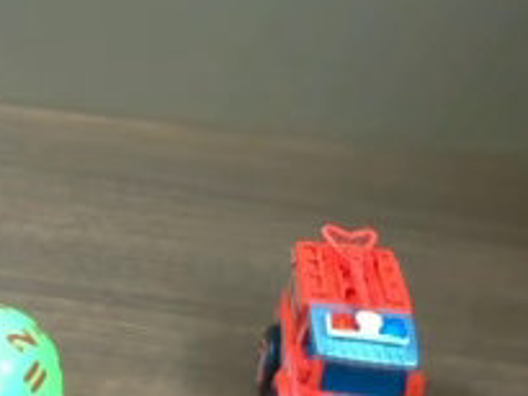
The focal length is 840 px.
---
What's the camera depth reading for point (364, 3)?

0.585 m.

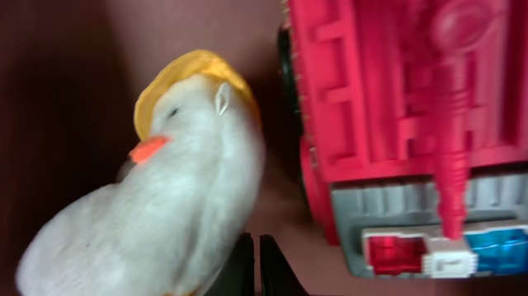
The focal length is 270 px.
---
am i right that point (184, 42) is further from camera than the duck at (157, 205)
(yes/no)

yes

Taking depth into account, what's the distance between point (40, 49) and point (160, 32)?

Roughly 0.062 m in a straight line.

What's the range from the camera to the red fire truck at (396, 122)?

0.050 m, roughly.

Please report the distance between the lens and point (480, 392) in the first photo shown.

I'd estimate 0.401 m.

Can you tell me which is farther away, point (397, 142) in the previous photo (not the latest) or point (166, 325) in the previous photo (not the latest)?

Point (397, 142) in the previous photo (not the latest), it's more distant.

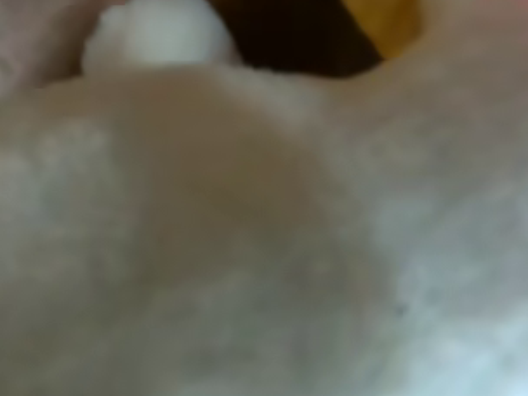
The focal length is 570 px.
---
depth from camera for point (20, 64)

It's roughly 0.086 m from the lens.

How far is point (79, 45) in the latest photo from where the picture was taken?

Approximately 0.085 m.

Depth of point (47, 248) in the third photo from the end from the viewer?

Looks like 0.447 m.

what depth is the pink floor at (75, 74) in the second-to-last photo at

I'd say 0.132 m.

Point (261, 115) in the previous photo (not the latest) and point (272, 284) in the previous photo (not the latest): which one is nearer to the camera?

Point (272, 284) in the previous photo (not the latest) is nearer.

